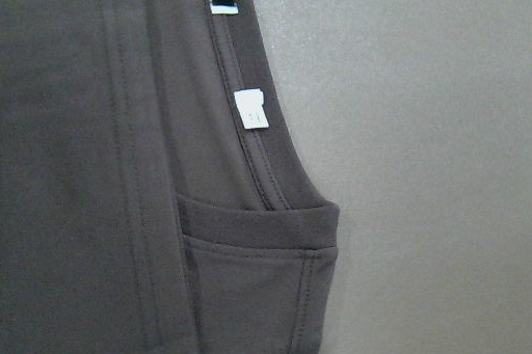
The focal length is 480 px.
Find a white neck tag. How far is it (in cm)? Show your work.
Pixel: (249, 100)
Opposite edges: (248, 90), (254, 128)
Apparent span = sqrt((254 - 248)^2 + (128 - 90)^2) = 38 px
Real span ≈ 1.8 cm
Distance = focal length * real span / apparent span = 480 * 1.8 / 38 = 22.7 cm
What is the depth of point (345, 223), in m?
0.220
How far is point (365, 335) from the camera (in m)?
0.213
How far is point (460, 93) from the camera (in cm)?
23.7
